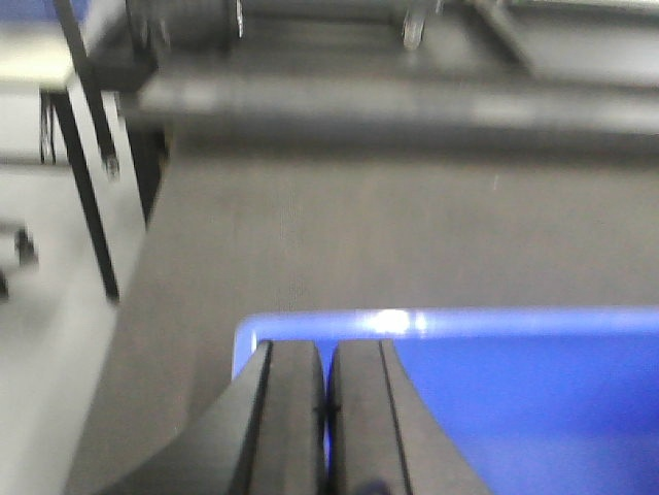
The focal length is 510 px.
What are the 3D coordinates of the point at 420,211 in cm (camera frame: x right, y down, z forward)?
(16.6, -2.1, 80.4)

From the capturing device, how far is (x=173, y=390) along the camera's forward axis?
0.54 metres

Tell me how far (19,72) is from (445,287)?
1010 mm

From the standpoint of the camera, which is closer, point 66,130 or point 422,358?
point 422,358

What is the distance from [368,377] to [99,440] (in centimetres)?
49.3

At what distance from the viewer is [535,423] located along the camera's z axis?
49.7 cm

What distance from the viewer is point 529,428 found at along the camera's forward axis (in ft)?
1.65

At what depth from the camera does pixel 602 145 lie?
945 mm

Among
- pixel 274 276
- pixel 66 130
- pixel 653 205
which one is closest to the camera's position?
pixel 274 276

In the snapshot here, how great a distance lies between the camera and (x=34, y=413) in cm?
131.0

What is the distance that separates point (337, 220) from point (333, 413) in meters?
0.69

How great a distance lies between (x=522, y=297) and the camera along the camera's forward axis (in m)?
0.68

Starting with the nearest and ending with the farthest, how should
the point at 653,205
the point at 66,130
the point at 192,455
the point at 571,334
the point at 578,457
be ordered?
the point at 192,455, the point at 571,334, the point at 578,457, the point at 653,205, the point at 66,130

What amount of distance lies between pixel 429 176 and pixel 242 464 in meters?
0.84

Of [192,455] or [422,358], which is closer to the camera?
[192,455]

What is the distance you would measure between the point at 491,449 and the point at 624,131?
2.244 feet

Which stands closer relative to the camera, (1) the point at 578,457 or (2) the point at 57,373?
(1) the point at 578,457

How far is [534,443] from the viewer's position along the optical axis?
0.51m

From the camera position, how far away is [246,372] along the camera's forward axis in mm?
96

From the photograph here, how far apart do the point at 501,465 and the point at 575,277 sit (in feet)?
1.08

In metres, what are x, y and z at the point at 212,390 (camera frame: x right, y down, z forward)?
(-0.109, 0.175, 0.541)

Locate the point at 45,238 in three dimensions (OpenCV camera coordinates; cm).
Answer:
(-95.4, 4.9, 181.3)

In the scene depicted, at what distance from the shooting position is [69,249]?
1782 millimetres
